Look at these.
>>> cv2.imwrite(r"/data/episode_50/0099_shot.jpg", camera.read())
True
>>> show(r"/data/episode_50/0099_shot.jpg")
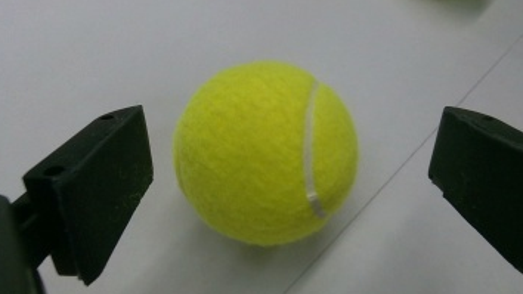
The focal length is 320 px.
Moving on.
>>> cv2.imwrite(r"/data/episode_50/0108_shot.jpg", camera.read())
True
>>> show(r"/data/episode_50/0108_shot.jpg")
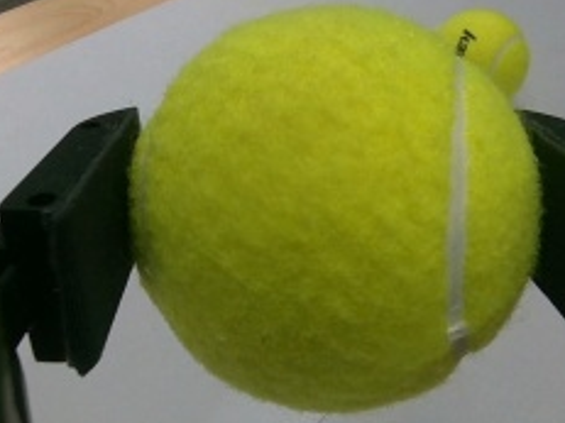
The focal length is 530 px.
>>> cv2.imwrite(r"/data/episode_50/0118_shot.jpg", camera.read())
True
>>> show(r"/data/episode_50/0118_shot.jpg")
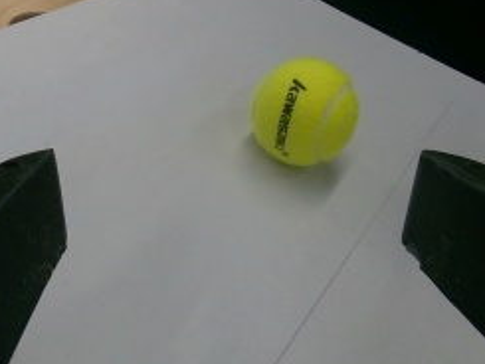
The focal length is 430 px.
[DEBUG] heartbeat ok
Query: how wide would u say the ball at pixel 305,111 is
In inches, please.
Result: around 2.4 inches
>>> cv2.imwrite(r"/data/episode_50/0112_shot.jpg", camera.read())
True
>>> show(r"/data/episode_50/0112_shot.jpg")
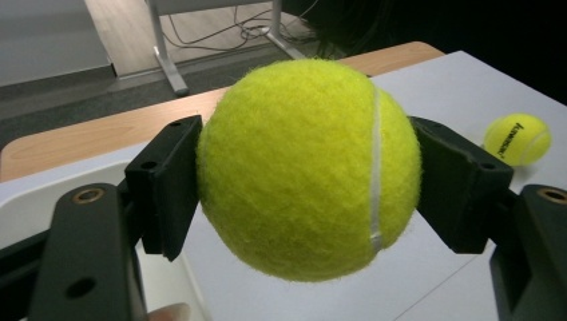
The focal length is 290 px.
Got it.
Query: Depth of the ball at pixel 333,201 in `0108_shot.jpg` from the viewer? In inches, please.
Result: around 2.7 inches
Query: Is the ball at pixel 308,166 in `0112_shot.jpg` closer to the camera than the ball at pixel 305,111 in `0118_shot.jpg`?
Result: yep
